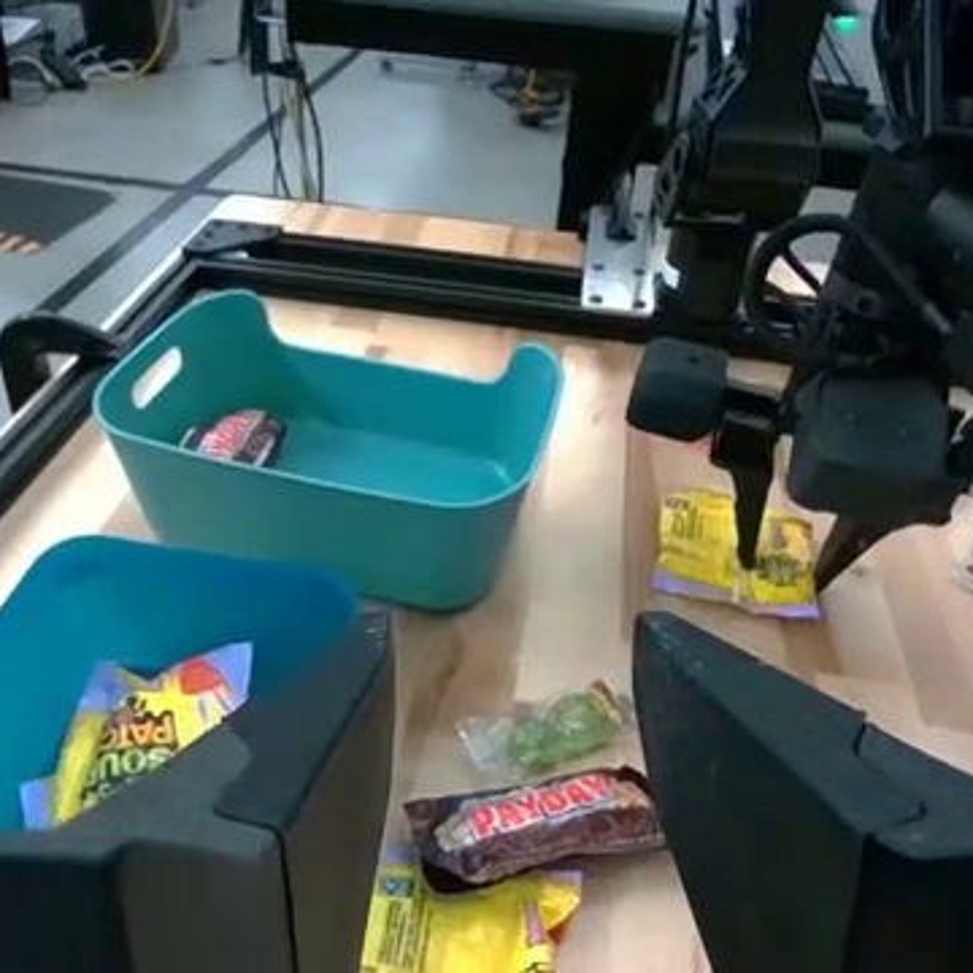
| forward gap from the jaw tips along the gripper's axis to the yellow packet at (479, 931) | 12.3 centimetres |
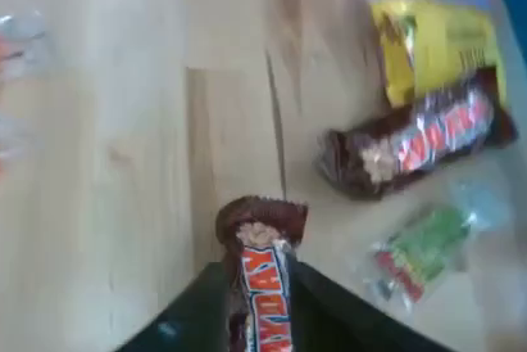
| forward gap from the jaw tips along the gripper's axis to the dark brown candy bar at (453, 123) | 10.1 centimetres |
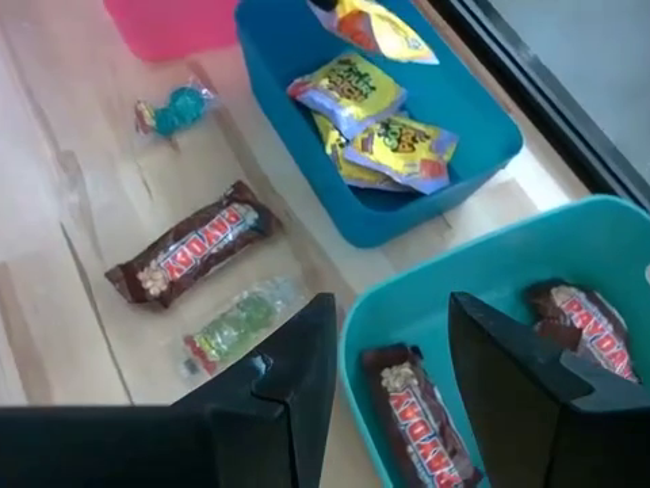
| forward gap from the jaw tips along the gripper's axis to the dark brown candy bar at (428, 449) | 8.5 centimetres |
